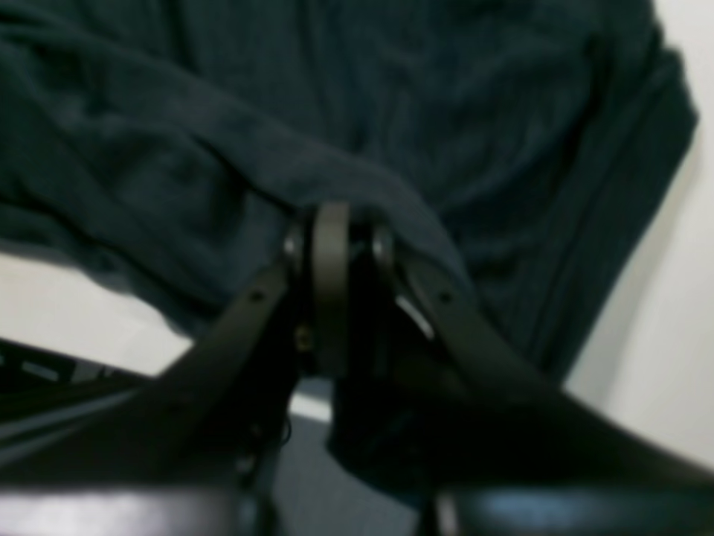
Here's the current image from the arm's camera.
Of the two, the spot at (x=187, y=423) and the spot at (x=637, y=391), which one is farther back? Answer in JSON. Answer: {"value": "spot at (x=637, y=391)"}
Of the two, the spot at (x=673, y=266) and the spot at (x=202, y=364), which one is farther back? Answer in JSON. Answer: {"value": "spot at (x=673, y=266)"}
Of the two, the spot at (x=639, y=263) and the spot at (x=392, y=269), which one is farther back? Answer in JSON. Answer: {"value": "spot at (x=639, y=263)"}
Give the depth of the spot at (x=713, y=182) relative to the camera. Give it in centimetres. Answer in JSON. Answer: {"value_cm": 13.7}
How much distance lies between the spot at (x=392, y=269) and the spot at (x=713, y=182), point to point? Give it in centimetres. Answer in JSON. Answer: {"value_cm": 12.4}
